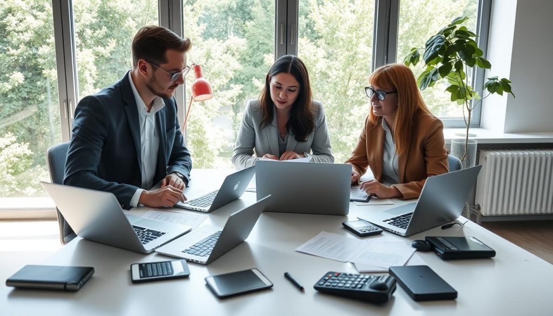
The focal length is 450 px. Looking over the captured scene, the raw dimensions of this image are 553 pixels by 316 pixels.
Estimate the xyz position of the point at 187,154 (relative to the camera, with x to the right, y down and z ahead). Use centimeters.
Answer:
(-47, -2, 236)

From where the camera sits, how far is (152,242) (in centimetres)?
136

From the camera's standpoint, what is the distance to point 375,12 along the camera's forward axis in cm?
348

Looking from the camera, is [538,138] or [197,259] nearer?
[197,259]

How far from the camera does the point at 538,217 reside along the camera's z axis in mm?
3682

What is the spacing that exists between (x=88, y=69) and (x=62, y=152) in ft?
5.27

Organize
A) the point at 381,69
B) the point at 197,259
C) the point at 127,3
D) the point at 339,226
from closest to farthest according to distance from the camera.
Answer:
the point at 197,259, the point at 339,226, the point at 381,69, the point at 127,3

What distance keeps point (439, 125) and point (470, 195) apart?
170 centimetres

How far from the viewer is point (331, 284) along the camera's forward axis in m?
1.09

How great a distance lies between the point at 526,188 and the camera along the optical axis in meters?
3.46

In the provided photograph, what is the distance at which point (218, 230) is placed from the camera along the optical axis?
148 centimetres

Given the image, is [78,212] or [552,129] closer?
[78,212]

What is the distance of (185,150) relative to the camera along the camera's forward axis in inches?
93.3

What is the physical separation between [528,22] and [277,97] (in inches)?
89.1

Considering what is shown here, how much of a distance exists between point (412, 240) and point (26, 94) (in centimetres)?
313

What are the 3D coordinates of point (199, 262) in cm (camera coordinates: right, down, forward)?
(-22, 29, 124)

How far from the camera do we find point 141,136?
209 cm

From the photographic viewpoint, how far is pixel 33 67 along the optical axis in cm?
335

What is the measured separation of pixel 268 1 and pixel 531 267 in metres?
2.73

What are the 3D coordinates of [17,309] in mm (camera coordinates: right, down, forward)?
(-584, 342, 1005)

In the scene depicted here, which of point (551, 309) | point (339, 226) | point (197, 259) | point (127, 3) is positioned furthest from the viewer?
point (127, 3)

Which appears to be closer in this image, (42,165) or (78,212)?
(78,212)

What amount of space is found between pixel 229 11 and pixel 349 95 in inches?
44.4
